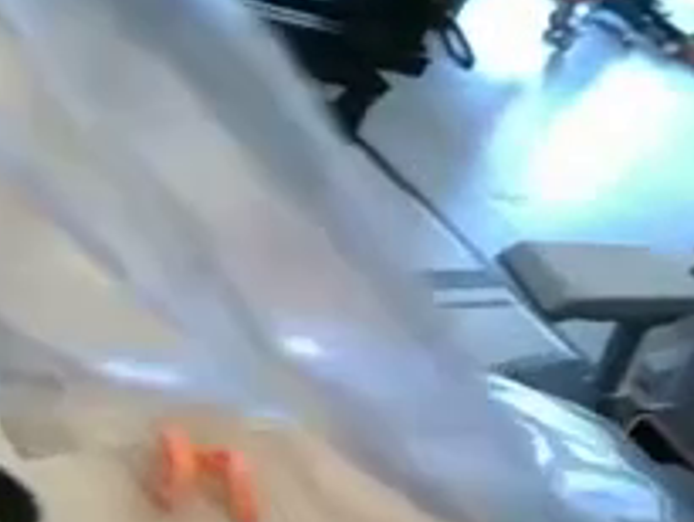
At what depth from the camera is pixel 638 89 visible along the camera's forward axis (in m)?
3.850

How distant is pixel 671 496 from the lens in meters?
0.091

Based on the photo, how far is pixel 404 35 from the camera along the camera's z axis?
85.1 cm

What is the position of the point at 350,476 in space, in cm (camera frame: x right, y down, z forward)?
(0.2, 7.9, 40.7)

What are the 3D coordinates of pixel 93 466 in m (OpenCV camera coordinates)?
(-0.076, 0.064, 0.354)

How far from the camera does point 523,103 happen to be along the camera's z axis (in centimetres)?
374.3

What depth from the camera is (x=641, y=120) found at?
364.1 centimetres

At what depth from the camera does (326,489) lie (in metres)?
0.395

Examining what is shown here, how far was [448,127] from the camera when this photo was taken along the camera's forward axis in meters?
3.472

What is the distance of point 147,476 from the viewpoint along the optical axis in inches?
14.22

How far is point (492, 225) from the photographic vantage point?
3033mm

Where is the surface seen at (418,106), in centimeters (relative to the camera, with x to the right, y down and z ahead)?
(23.6, -48.2, 350.5)
